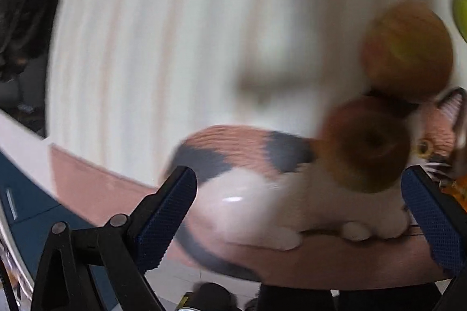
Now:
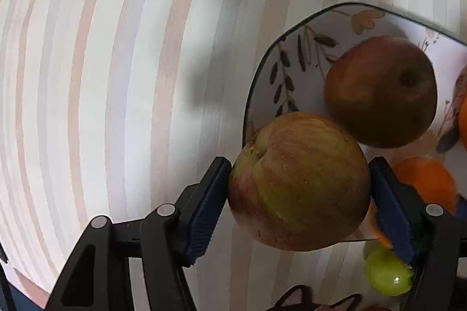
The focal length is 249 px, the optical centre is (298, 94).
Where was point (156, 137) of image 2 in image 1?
out of view
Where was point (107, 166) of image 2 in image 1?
out of view
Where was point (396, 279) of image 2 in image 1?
out of view
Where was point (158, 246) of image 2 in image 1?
on the gripper
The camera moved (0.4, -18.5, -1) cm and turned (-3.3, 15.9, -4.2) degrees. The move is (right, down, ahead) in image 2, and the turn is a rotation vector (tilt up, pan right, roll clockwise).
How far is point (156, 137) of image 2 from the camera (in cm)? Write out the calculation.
Same point in image 1: out of view, so can't triangulate
Depth ~ 14.3 cm
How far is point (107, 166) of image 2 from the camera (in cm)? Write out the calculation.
Same point in image 1: out of view, so can't triangulate
Depth ~ 13.4 cm
